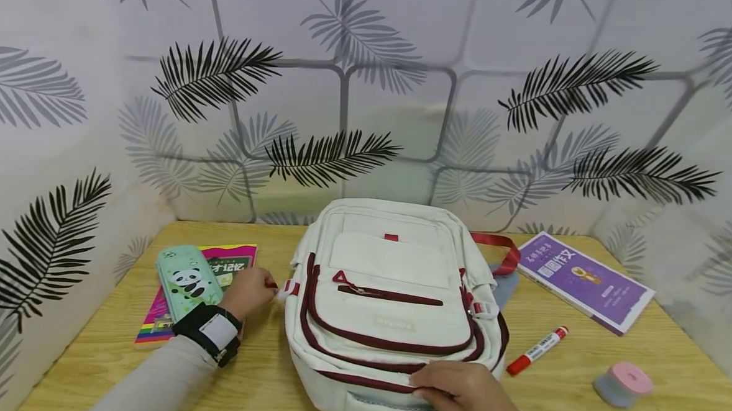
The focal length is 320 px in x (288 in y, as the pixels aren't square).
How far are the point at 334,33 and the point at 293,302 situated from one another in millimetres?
456

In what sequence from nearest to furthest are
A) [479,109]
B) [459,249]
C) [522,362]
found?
[522,362] → [479,109] → [459,249]

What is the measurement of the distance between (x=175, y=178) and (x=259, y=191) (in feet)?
0.586

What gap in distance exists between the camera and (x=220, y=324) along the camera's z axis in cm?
39.8

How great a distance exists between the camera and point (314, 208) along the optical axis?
737 mm

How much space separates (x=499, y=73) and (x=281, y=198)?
0.498 m

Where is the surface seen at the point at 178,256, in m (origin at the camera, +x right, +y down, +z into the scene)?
(-0.340, 0.102, 0.574)

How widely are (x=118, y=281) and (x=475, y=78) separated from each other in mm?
753

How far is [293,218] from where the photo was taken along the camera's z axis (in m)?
0.754

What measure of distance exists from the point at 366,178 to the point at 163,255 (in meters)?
0.421

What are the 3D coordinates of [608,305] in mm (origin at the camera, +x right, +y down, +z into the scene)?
(437, 200, 596)

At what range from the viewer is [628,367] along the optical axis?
1.476ft

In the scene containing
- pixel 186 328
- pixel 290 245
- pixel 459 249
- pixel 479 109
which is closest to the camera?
pixel 186 328

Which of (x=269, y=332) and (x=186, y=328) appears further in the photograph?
(x=269, y=332)

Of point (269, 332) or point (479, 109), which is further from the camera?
point (479, 109)

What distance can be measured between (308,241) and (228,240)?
22.1 centimetres

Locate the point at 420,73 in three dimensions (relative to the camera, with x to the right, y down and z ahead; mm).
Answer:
(92, -247, 543)

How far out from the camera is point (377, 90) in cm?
56.2

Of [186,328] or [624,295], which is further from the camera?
[624,295]

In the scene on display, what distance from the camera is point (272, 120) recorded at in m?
0.580

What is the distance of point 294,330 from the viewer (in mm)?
425

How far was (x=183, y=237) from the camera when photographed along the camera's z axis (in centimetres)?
69.3

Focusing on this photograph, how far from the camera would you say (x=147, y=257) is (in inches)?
25.02
